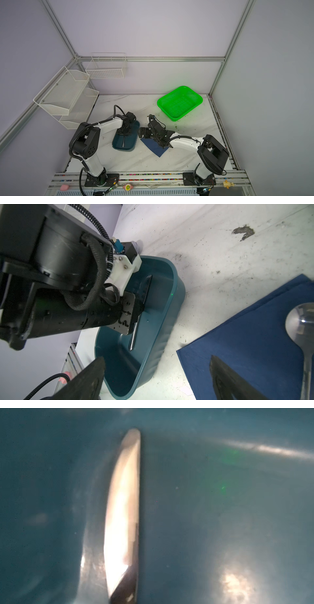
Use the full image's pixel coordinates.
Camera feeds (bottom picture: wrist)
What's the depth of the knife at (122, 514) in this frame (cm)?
7.6 centimeters

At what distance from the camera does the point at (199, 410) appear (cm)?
6.7 centimeters

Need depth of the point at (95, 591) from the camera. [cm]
8.9 centimeters

